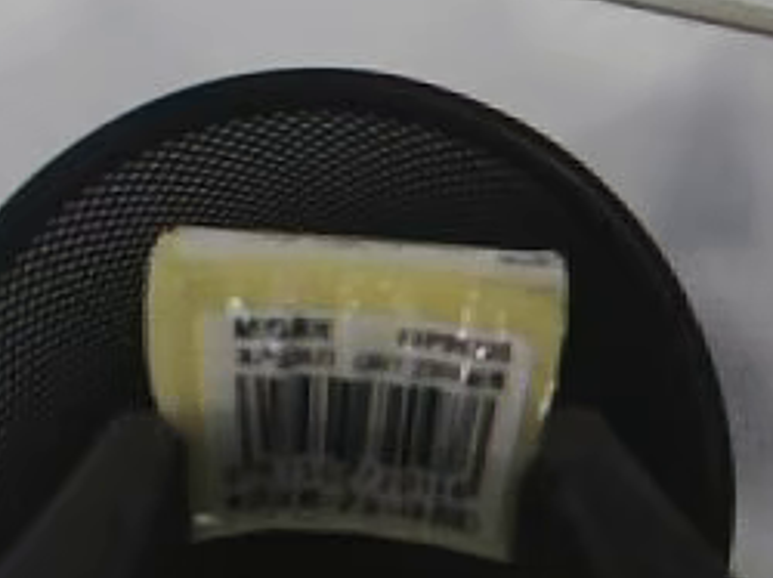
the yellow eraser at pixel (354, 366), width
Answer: 2.9cm
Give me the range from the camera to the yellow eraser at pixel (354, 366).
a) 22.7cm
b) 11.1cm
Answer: b
